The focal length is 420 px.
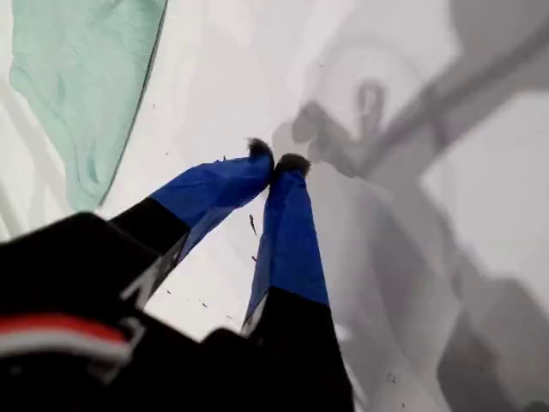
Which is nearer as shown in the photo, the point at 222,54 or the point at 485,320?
the point at 485,320

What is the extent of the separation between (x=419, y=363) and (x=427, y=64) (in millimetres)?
112

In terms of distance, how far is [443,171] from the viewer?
5.67 inches

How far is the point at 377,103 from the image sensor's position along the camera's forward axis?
0.501 feet

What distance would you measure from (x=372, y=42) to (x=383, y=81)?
1.4cm

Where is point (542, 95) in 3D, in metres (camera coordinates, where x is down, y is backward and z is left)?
(-0.032, -0.121, -0.077)

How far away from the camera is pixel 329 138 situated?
169 mm

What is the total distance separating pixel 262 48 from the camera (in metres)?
0.181

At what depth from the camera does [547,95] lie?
12.0cm

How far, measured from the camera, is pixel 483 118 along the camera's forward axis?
0.132 m

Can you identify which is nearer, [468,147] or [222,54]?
[468,147]

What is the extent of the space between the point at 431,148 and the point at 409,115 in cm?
1.4

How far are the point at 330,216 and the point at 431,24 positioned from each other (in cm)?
8.0

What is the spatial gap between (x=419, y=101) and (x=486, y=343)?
0.286 feet

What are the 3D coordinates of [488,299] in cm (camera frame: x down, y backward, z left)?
(3.2, -14.4, -7.4)

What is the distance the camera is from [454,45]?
13.3 cm

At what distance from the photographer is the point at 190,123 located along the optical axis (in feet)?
0.728

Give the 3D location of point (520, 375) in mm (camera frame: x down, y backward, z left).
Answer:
(57, -143, -84)

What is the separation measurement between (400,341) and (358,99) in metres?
0.097

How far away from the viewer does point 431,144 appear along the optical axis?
0.473 feet
